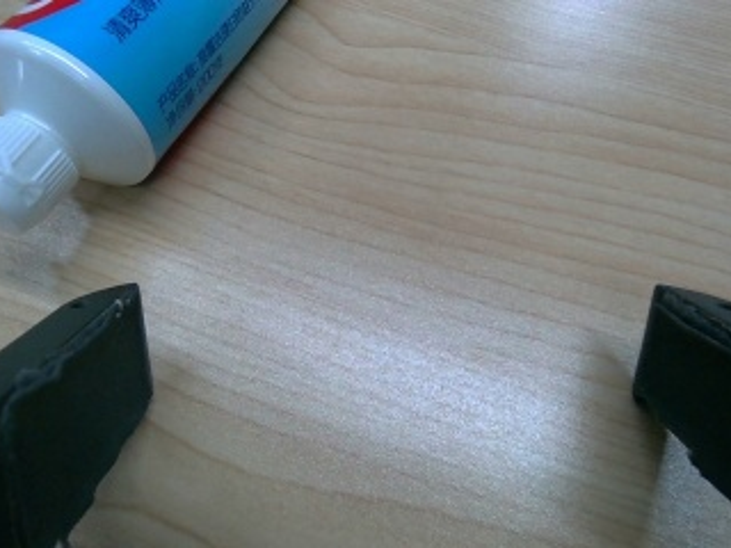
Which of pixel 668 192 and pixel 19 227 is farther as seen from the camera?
pixel 668 192

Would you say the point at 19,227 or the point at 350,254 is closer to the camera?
the point at 19,227

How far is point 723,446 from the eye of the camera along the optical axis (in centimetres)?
6.7

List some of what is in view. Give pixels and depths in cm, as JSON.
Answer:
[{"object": "toothpaste", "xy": [108, 78], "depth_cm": 9.1}]

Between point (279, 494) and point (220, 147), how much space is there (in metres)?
0.083

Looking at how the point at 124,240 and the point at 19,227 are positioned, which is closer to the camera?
the point at 19,227

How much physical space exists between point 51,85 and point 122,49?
1.5 centimetres

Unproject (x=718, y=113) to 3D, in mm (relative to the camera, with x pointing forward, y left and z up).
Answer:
(134, -93, 43)

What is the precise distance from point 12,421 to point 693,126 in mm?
157

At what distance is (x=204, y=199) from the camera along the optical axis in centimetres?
11.8

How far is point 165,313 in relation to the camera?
10.5 centimetres

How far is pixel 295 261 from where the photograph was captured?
111mm

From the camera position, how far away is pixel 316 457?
0.093m

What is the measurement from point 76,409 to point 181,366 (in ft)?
0.116

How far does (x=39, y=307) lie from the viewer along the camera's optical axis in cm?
10.5

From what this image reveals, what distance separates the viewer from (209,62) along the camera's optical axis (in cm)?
11.2

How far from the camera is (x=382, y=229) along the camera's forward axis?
115 millimetres

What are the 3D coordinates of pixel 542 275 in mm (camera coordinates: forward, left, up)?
(111, -39, 0)
